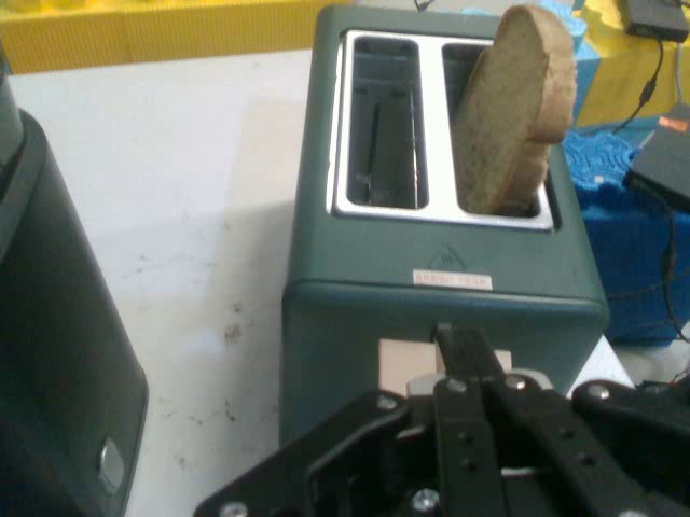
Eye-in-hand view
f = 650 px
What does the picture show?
A black robot gripper is in front of a dark green two-slot toaster on a white surface, with a slice of bread sticking out of the right slot.

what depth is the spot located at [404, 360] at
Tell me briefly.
That's 24.9 cm.

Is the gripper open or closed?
It looks closed or nearly closed.

